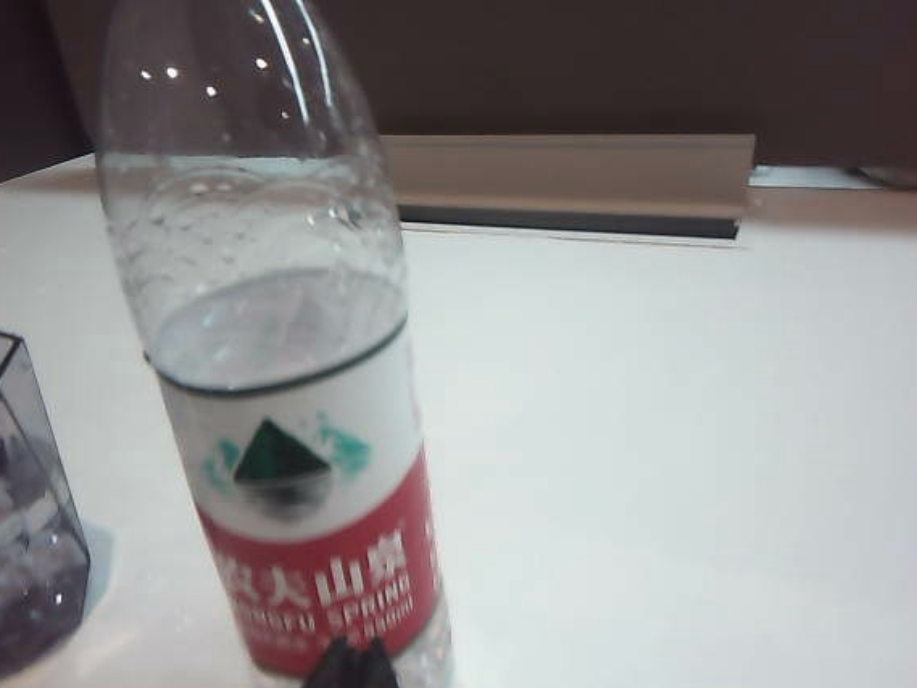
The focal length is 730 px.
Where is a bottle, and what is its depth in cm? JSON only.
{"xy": [255, 232], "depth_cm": 13.6}
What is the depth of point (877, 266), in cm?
47.5
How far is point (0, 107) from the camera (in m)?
0.910
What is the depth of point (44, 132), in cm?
96.3
